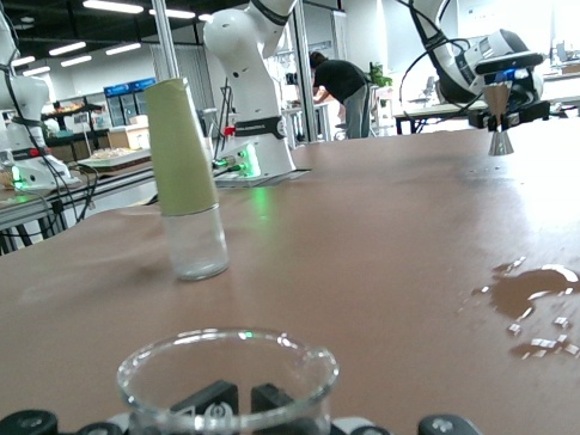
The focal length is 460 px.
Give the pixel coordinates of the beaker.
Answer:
(229, 409)

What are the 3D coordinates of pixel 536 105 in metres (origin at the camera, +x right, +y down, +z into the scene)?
(0.428, -0.195, 0.812)

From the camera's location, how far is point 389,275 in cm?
49.7

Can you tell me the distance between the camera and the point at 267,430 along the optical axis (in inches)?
4.39

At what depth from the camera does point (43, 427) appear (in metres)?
0.099

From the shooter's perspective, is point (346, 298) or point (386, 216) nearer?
point (346, 298)

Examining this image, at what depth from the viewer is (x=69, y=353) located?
41.7 centimetres

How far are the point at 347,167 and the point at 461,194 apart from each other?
0.426 m

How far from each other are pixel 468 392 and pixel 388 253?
0.878 ft

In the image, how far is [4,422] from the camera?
9.9 cm

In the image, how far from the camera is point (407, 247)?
22.31 inches

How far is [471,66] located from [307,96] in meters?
0.975

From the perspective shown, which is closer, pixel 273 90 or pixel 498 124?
pixel 498 124

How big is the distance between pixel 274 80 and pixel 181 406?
102.8 cm

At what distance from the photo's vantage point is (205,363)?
150mm

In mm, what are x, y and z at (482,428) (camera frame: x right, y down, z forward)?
(111, 122, 266)

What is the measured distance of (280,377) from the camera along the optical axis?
148 mm

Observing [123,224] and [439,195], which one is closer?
[439,195]
